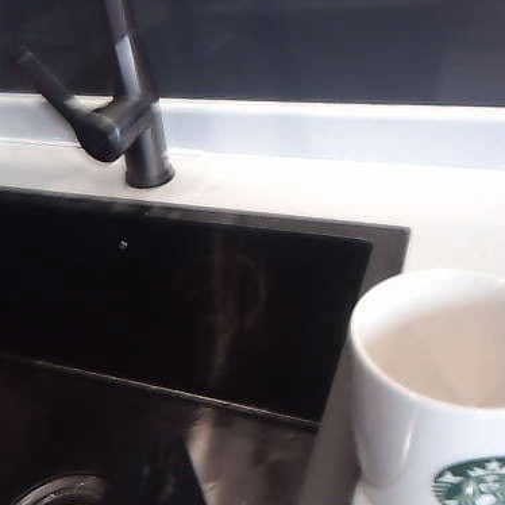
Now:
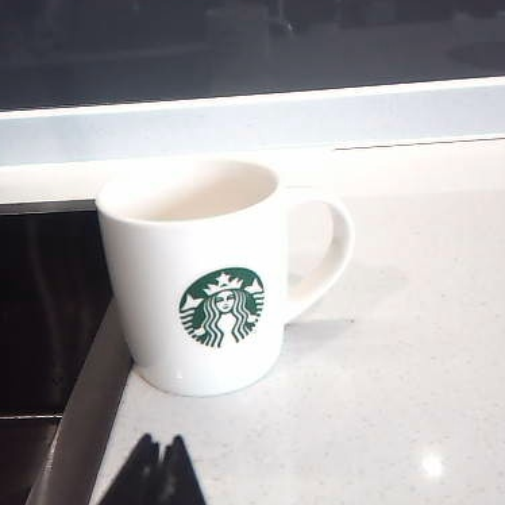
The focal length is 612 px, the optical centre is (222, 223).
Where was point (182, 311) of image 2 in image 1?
[437, 481]
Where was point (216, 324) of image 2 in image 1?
[473, 501]
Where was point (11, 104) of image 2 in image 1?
[236, 91]
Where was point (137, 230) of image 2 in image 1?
[405, 400]
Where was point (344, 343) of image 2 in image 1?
out of view
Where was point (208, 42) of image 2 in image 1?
[462, 43]
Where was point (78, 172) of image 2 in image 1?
[297, 172]
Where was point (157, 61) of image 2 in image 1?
[397, 59]
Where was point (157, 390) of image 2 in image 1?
out of view
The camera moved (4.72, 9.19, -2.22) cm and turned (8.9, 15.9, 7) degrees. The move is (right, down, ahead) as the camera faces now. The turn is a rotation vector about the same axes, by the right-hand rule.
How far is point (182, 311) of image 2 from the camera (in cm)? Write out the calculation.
Same point in image 1: (437, 481)
Lens distortion: small
With the camera's turn undone = (437, 481) rotated by (-8.9, -15.9, -7) degrees = (303, 561)
Shift in y = 561 - 311 = 250 px
Pixels from centre = 561 - 223 = 338 px
Depth = (focal length * move down - pixels from centre * move ahead) / shift = (612 * 9.19 - 338 * (-2.22)) / 250 = (5624.28 - (-750.36)) / 250 = 6374.64 / 250 = 25.5 cm
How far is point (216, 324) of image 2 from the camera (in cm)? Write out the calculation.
Same point in image 1: (473, 501)
Lens distortion: small
With the camera's turn undone = (473, 501) rotated by (-8.9, -15.9, -7) degrees = (340, 573)
Shift in y = 573 - 324 = 249 px
Pixels from centre = 573 - 223 = 350 px
Depth = (focal length * move down - pixels from centre * move ahead) / shift = (612 * 9.19 - 350 * (-2.22)) / 249 = (5624.28 - (-777)) / 249 = 6401.28 / 249 = 25.7 cm
